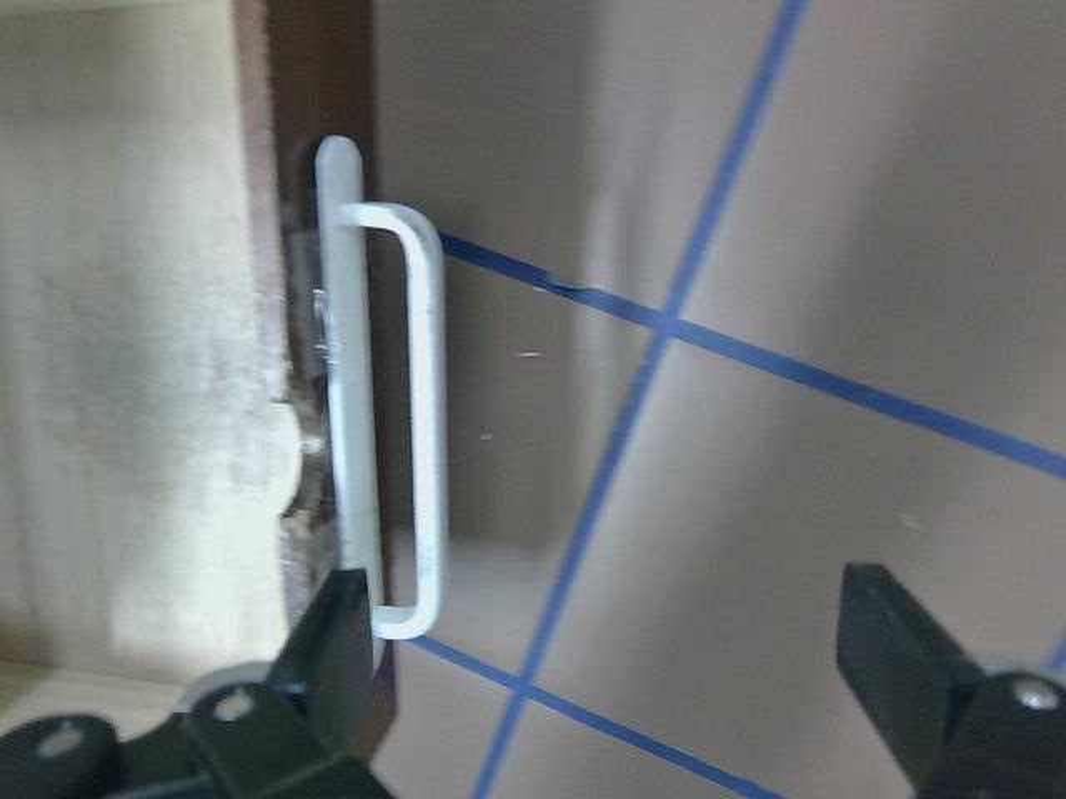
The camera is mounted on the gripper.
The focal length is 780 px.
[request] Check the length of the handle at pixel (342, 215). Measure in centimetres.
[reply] about 16.2 centimetres
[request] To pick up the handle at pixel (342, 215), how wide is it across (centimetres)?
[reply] about 3.9 centimetres
